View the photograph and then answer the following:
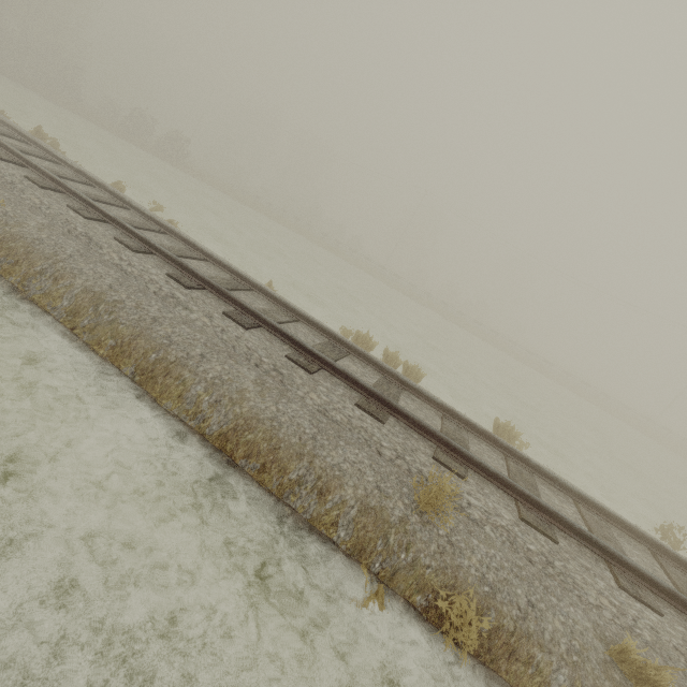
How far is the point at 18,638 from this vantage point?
8.20ft

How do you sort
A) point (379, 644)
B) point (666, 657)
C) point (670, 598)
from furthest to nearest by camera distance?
point (670, 598) → point (666, 657) → point (379, 644)

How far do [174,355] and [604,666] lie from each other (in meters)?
6.04

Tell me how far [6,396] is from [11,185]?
5.25 metres

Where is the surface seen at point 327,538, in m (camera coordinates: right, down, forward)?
(-0.18, 2.20, 3.88)

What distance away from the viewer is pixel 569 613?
3.88m

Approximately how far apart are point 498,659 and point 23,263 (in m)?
8.03

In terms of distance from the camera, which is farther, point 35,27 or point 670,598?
point 35,27

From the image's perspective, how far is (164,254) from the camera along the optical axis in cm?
690

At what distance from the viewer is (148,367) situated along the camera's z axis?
4.61 m

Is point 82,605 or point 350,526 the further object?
point 350,526

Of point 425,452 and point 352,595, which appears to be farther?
point 425,452

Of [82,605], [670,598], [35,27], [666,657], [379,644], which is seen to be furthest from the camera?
[35,27]

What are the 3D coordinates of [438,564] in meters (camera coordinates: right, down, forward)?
(1.04, 2.42, 3.77)

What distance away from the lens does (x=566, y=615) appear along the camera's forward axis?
383cm

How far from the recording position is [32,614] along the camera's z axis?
8.66ft

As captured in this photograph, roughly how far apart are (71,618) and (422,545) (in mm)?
3244

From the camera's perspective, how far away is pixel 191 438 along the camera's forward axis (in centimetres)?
428

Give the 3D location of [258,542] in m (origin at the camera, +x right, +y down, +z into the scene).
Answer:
(-0.94, 2.20, 3.80)

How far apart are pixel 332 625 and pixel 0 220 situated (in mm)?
7671

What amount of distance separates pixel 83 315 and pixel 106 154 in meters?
24.2

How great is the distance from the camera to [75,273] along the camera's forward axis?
5.29 metres
